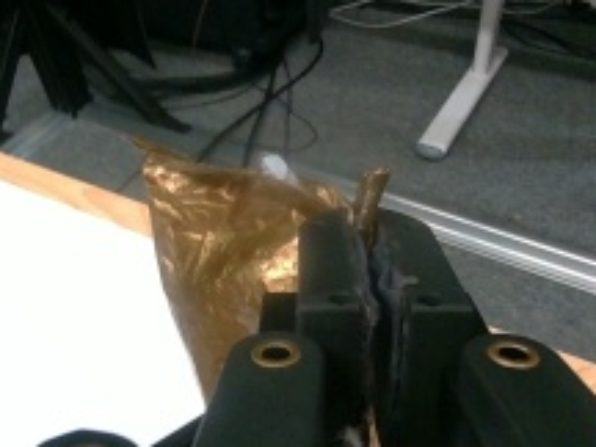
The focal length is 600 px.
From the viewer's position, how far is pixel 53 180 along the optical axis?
476 millimetres

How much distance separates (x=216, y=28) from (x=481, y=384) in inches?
62.66

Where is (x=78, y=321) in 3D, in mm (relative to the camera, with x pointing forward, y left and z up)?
(360, 132, -59)

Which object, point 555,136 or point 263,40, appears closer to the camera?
point 555,136

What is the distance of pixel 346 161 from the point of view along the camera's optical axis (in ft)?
4.730

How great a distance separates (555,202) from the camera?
129.7cm

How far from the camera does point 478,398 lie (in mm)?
67

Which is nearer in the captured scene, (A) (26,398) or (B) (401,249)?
(B) (401,249)

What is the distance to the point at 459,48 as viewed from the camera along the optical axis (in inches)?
68.86

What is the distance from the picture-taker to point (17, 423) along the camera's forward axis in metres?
0.316

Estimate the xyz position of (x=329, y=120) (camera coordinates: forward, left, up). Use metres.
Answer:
(1.555, -0.082, 0.267)

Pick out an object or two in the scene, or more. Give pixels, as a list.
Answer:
- crinkled gold packet (233, 246)

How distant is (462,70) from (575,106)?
315mm

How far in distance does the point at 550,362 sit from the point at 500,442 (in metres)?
0.014

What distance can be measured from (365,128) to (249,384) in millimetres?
1487

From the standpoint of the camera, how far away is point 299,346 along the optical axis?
0.074 m

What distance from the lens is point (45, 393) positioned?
0.328 meters

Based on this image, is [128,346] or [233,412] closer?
[233,412]
